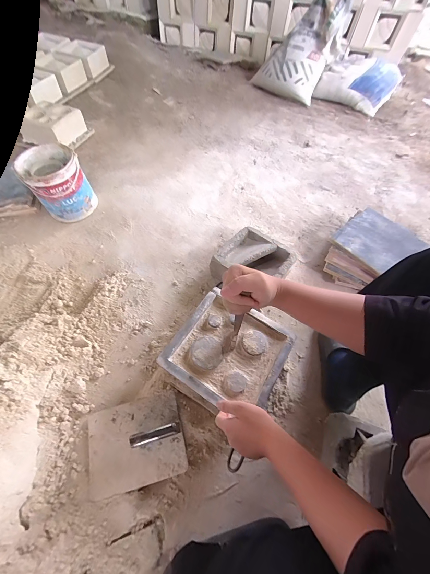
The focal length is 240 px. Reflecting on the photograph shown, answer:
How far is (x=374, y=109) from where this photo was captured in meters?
1.666

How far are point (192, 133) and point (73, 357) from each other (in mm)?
1128

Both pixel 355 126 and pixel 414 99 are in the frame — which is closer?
pixel 355 126

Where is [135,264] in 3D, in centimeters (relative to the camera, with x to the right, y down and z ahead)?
(-26.1, -7.3, 79.1)

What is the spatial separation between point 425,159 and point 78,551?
212.6 cm

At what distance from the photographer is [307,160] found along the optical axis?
1.189m

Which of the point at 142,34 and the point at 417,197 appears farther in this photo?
the point at 142,34

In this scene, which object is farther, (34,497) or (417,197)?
(417,197)

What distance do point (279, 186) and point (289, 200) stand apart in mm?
92

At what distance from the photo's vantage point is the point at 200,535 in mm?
477

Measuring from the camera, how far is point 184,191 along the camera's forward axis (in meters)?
0.955

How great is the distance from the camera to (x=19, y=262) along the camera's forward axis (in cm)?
77.9

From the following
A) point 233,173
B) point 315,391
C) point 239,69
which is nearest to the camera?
point 315,391

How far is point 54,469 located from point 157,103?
1.615m

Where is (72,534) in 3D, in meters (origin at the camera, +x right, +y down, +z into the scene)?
(-0.265, 0.461, 0.449)

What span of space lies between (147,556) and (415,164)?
76.25 inches

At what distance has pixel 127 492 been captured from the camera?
49.7 cm

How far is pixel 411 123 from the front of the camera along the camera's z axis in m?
1.655

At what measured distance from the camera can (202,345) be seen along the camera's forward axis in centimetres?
54.8

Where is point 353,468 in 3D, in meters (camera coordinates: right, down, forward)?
(0.260, 0.342, 0.453)

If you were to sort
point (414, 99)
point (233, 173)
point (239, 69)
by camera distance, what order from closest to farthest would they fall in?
point (233, 173), point (239, 69), point (414, 99)

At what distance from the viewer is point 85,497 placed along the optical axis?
0.491m

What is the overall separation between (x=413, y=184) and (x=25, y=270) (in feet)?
5.585
